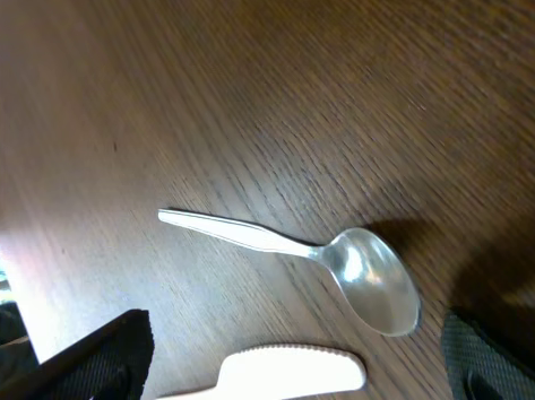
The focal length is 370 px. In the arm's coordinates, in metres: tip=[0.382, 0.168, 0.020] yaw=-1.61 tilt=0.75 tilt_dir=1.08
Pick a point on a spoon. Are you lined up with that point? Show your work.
Spoon: at (363, 263)
Spot straight below the gripper: (346, 299)
Error right in the picture ≈ 0.006 m
Error up in the picture ≈ 0.013 m
Picture right, in the arm's axes = (cos(yaw), sin(yaw)) = (cos(-1.61), sin(-1.61)) = (-0.039, -0.999)
Picture up, in the arm's axes = (-sin(yaw), cos(yaw)) = (0.999, -0.039)
Move = error right · picture right + error up · picture up = 0.006 · (-0.039, -0.999) + 0.013 · (0.999, -0.039) = (0.013, -0.007) m
New position = tip + move = (0.382, 0.168) + (0.013, -0.007) = (0.395, 0.161) m
Distance to move = √(0.013² + (-0.007)²) = 0.015 m
Lined up (within 0.02 m)? 0.015 < 0.02, so yes
